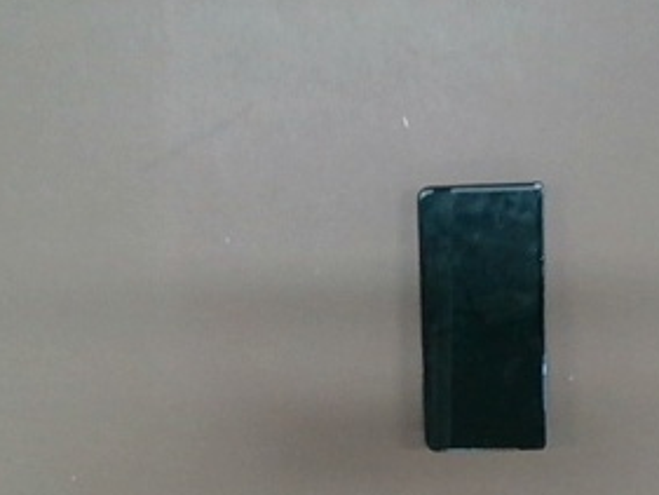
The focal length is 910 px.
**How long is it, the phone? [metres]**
Roughly 0.154 metres.

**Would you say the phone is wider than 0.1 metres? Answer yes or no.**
No.

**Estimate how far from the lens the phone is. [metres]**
Roughly 0.531 metres.

